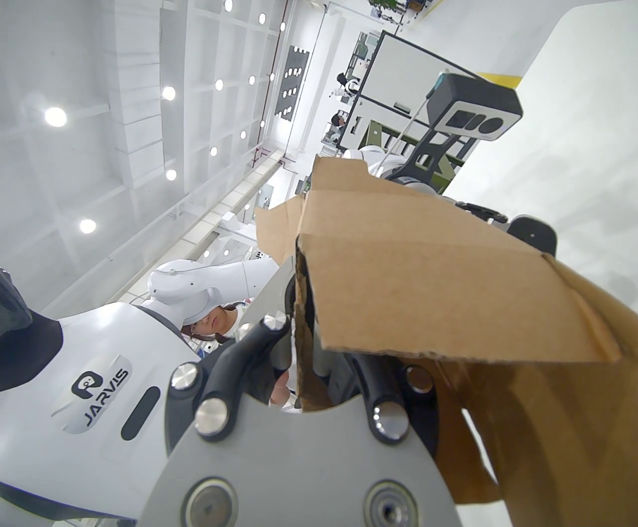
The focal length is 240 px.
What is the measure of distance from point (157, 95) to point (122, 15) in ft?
3.920

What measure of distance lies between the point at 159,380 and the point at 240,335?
36.3 centimetres

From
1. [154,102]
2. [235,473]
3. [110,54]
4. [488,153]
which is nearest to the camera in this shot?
[235,473]

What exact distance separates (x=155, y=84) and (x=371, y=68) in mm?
4274

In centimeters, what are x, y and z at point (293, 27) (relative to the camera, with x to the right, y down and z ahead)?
(-45.7, -499.6, 508.9)

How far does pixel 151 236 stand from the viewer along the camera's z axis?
15.092 ft

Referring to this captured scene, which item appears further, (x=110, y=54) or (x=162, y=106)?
(x=162, y=106)

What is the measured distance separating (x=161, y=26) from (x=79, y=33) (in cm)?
137.1

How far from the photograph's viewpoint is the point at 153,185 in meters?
4.449

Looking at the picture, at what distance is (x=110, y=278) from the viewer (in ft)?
13.323

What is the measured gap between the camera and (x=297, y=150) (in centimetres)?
613.3

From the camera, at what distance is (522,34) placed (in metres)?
1.124

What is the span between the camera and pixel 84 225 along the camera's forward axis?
3.624m

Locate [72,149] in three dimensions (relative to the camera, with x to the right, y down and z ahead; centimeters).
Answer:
(-346.4, -140.7, 312.0)

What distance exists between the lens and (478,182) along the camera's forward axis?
41.2cm

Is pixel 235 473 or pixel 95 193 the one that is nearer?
pixel 235 473

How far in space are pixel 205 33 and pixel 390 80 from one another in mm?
4472

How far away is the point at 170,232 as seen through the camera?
4982 millimetres

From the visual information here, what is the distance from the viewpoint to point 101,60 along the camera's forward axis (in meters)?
2.930

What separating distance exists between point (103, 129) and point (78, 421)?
15.759 ft

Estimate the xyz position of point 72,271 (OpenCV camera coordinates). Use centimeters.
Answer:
(-396.9, 37.8, 361.7)

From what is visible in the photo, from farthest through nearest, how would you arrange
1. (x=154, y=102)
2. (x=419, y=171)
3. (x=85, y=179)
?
1. (x=154, y=102)
2. (x=85, y=179)
3. (x=419, y=171)

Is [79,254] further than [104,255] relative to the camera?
No
